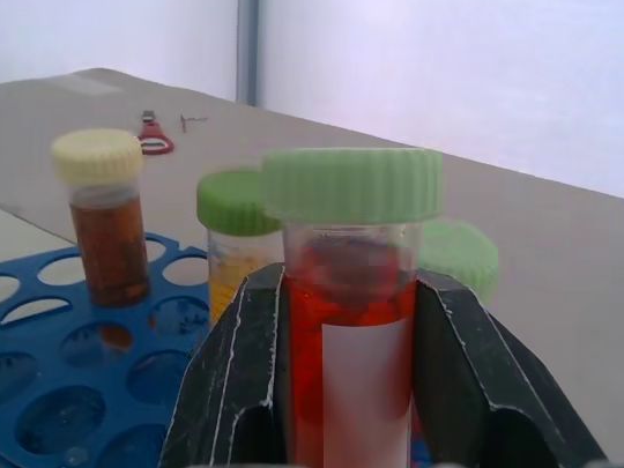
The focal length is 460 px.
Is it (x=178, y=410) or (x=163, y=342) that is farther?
(x=163, y=342)

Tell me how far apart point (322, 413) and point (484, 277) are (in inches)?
2.82

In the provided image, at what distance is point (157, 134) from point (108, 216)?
0.370 metres

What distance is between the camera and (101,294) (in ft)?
0.636

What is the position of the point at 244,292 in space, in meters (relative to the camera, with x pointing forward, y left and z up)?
(0.077, 0.011, -0.010)

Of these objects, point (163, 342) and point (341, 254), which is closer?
point (341, 254)

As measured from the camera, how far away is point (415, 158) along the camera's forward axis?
7.2 centimetres

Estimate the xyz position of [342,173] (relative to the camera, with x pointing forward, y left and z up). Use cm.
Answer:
(7.0, -0.5, 0.9)

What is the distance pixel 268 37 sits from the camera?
35.77 inches

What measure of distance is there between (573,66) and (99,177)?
0.777 metres

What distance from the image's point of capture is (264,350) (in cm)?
6.3

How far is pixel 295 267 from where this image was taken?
0.269ft

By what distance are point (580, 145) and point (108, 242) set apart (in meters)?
0.783

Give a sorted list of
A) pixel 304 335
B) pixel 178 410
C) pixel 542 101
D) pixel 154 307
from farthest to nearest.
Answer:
1. pixel 542 101
2. pixel 154 307
3. pixel 304 335
4. pixel 178 410

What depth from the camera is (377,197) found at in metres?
0.070

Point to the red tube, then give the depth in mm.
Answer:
(351, 299), 78 mm

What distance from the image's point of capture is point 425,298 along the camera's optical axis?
0.267ft

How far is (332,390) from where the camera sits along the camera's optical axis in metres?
0.082
